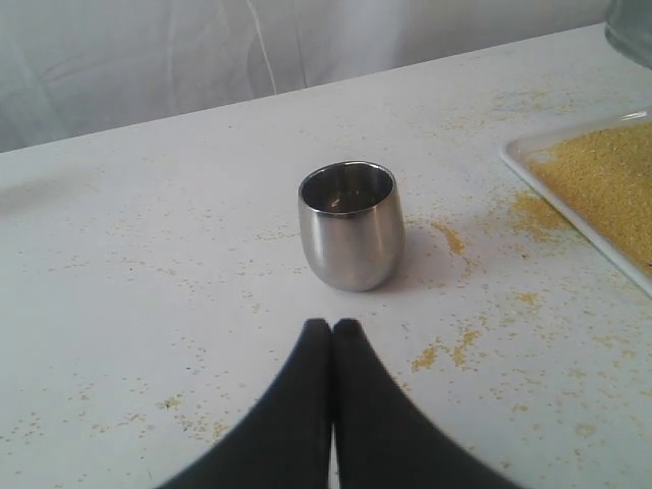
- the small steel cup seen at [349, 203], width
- That'd be about 6.9 centimetres.
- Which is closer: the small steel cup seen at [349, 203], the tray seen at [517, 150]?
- The small steel cup is the nearer one.
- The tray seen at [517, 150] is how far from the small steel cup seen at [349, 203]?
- The distance is about 21.1 centimetres.
